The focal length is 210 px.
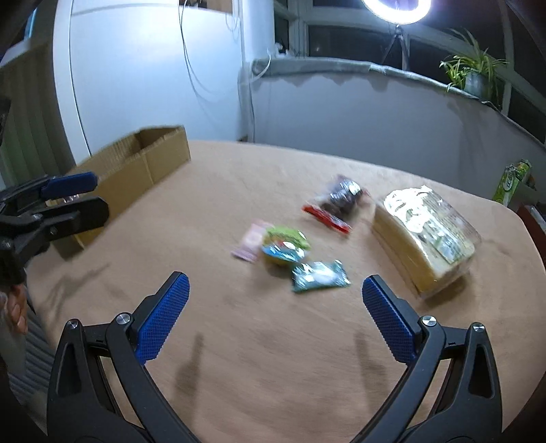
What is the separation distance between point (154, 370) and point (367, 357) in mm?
147

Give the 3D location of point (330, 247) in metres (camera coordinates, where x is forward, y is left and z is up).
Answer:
(0.189, -0.052, -0.030)

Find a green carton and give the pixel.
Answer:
(512, 184)

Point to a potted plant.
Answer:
(474, 73)

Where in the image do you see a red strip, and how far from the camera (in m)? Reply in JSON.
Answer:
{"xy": [327, 218], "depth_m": 0.211}

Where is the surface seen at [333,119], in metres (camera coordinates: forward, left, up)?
(0.666, -0.211, 0.337)

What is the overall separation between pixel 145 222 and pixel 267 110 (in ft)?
2.219

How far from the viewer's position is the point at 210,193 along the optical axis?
0.870 feet

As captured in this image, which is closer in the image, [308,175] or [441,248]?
[441,248]

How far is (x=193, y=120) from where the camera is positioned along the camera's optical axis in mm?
543

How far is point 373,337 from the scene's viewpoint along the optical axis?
0.389 feet

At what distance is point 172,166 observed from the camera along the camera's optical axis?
0.316 metres

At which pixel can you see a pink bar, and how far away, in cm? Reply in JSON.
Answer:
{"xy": [250, 242], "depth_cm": 19.5}

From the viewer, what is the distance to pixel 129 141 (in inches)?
14.15

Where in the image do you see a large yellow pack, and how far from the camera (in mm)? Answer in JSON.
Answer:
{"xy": [426, 234], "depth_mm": 153}

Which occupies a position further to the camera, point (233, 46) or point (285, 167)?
point (233, 46)

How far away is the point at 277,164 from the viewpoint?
0.324m

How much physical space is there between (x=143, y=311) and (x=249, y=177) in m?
0.244

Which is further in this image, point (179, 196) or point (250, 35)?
point (250, 35)

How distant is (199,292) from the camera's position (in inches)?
6.06

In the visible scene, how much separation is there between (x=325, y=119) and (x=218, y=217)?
617 millimetres

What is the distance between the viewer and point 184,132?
32.0 centimetres

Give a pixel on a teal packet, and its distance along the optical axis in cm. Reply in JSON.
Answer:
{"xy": [319, 278], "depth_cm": 15.9}
